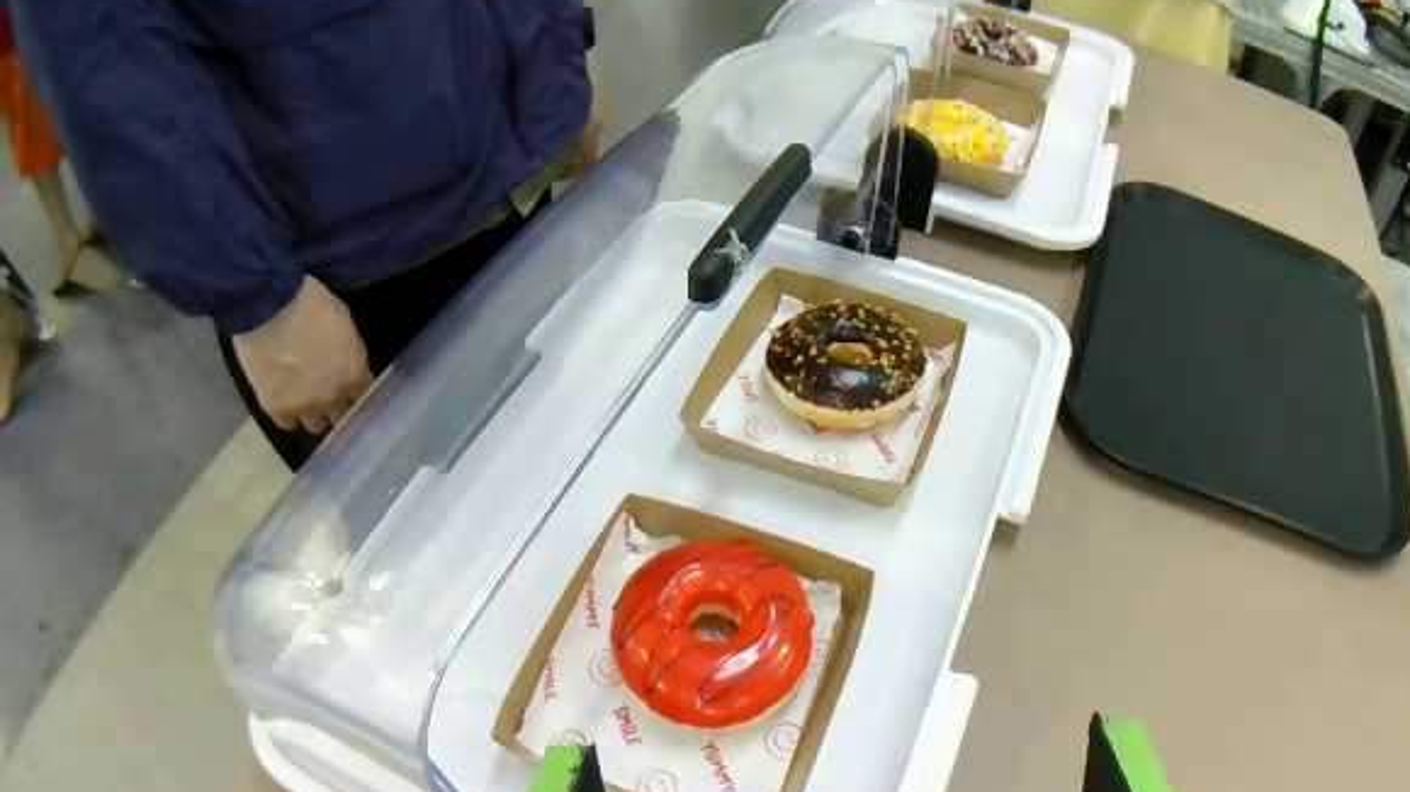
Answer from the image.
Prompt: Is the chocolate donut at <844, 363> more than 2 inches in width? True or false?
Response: True

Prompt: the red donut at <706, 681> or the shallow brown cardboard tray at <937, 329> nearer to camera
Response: red donut

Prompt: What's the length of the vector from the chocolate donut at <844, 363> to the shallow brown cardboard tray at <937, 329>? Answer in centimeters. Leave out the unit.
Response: 7

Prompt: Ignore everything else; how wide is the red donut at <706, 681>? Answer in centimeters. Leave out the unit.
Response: 9

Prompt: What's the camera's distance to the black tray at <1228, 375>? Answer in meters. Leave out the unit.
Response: 0.56

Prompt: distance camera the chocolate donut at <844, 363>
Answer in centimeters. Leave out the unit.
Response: 50

